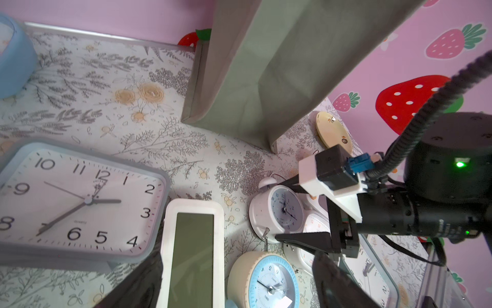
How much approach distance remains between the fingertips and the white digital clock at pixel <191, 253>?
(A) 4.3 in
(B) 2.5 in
(B)
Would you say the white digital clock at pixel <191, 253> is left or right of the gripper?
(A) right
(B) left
(B)
